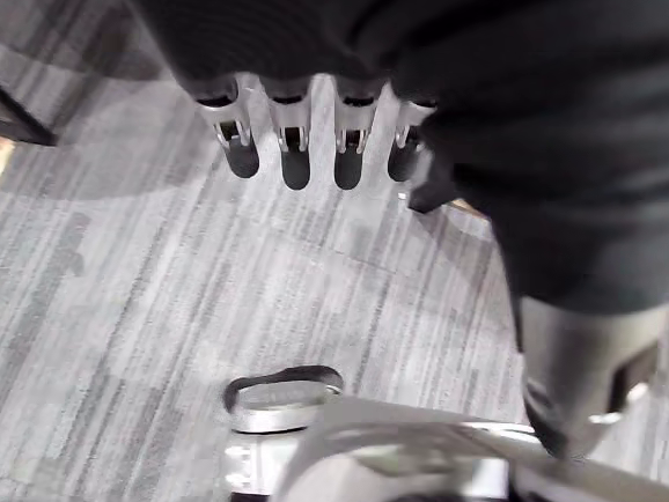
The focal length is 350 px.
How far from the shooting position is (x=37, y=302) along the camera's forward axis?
533mm

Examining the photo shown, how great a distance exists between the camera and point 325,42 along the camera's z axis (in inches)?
2.64

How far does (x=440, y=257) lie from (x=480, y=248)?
0.09 meters

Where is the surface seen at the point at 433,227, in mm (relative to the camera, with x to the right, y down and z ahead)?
(189, -44, 669)

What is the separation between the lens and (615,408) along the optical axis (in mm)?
76

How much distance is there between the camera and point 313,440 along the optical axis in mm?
159

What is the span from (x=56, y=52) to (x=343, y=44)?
29.77 inches

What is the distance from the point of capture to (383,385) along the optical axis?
1.991 feet

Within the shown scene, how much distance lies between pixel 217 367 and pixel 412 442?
50.0 centimetres

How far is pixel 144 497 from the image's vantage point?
51.1cm

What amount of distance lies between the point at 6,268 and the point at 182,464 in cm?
40.3

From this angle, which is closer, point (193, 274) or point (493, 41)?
point (493, 41)

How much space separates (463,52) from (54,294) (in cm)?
67.0

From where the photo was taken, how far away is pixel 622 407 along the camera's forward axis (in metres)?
0.08

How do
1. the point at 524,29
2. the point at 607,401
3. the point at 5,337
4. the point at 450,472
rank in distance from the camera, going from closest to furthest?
the point at 524,29 < the point at 607,401 < the point at 450,472 < the point at 5,337

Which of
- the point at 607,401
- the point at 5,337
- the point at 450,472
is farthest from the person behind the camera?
the point at 5,337

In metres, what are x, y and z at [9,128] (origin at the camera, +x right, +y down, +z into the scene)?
(-0.504, -0.189, 0.548)

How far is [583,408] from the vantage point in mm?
77

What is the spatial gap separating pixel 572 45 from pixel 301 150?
0.14 meters

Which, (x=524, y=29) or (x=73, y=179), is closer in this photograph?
(x=524, y=29)

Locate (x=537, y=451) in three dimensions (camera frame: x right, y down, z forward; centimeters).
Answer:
(6.4, 6.4, 10.9)

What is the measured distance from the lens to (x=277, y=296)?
591 mm

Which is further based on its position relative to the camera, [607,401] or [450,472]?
[450,472]
